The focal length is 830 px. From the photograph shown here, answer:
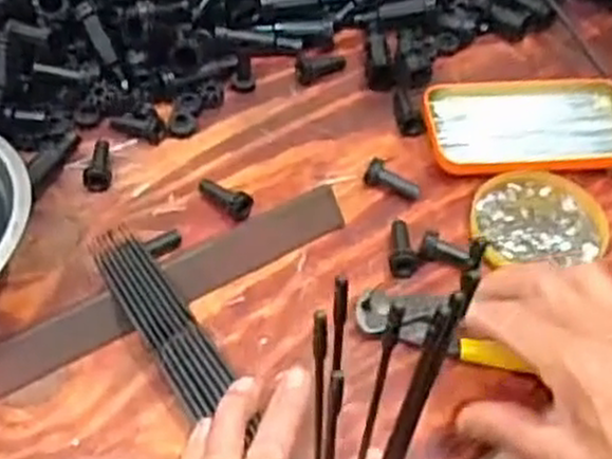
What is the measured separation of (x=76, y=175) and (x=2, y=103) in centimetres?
6.6

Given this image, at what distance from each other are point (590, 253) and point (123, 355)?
11.52 inches

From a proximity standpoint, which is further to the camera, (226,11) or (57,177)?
(226,11)

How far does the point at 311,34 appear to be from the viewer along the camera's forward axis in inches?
25.17

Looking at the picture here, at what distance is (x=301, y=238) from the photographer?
525 millimetres

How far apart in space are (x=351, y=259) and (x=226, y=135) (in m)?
0.134

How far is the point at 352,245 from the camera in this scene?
0.523 meters

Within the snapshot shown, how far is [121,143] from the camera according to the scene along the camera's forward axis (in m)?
0.568

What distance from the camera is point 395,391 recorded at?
0.459 meters

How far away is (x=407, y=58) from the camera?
619 mm

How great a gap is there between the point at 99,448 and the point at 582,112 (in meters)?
0.409

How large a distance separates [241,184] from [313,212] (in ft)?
0.175

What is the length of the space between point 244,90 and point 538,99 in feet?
0.711

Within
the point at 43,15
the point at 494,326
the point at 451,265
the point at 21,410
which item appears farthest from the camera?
the point at 43,15

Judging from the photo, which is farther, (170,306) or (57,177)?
(57,177)

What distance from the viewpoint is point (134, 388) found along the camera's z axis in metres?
0.455

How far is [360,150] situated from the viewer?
574mm

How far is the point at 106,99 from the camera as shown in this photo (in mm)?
570

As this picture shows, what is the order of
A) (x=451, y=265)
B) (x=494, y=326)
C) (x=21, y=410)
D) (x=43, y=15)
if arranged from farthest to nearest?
(x=43, y=15), (x=451, y=265), (x=21, y=410), (x=494, y=326)

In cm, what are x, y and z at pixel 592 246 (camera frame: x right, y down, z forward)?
(17.9, 1.1, 52.8)

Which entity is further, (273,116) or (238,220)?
(273,116)

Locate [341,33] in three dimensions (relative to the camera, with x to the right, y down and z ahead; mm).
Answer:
(28, -155, 660)

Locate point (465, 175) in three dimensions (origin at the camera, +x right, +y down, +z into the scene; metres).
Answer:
(0.107, -0.036, 0.562)
